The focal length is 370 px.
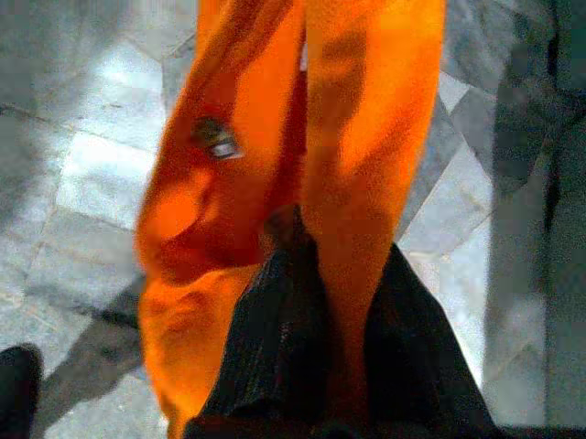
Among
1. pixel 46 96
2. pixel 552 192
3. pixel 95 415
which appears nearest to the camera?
pixel 95 415

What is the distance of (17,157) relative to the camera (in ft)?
2.147

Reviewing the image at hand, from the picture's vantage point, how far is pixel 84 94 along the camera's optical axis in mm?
706

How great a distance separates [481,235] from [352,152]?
2.775 ft

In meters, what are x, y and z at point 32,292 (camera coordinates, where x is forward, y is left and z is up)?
(0.604, 0.428, -0.125)

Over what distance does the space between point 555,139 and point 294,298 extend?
1.059m

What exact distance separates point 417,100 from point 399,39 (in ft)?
0.036

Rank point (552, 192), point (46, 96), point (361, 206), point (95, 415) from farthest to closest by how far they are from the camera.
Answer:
1. point (552, 192)
2. point (46, 96)
3. point (95, 415)
4. point (361, 206)

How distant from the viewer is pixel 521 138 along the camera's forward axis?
2.864 ft

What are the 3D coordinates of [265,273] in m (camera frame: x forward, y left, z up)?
(0.068, 0.005, -0.011)

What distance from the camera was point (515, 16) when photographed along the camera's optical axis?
0.946 meters

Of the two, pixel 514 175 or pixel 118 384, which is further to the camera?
pixel 514 175

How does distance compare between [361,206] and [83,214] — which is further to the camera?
[83,214]

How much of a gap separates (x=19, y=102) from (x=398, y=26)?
32.59 inches

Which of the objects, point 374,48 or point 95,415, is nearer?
point 374,48

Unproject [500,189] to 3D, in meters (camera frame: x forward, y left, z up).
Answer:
(0.837, -0.470, 0.059)

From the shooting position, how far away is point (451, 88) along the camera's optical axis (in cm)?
86.5

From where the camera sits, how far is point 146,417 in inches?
23.03

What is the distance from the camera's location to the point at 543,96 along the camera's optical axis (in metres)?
0.907

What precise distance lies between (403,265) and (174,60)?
80.8cm

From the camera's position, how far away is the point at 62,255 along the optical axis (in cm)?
62.5

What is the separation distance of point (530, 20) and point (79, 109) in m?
1.092

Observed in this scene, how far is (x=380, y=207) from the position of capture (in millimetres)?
61
